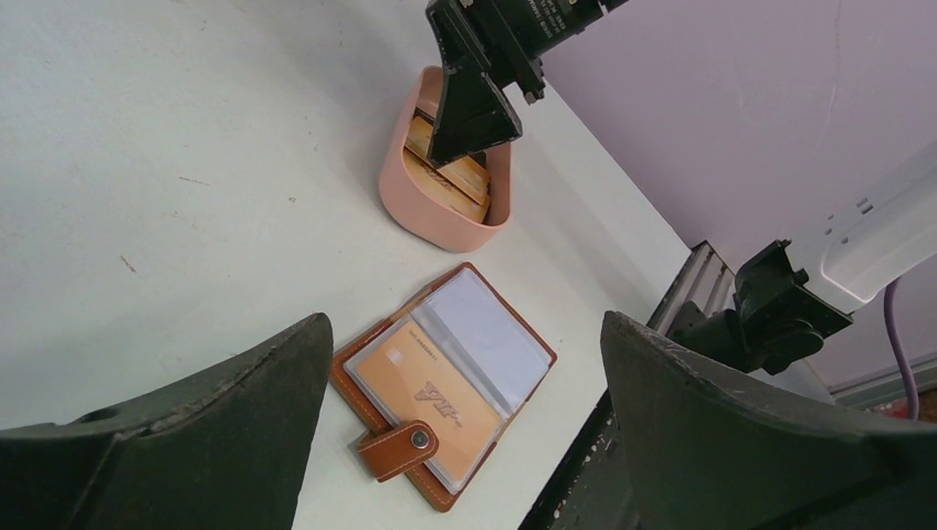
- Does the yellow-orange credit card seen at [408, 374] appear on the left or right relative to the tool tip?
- left
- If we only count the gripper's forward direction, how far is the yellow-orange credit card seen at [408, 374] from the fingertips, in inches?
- 1.9 in
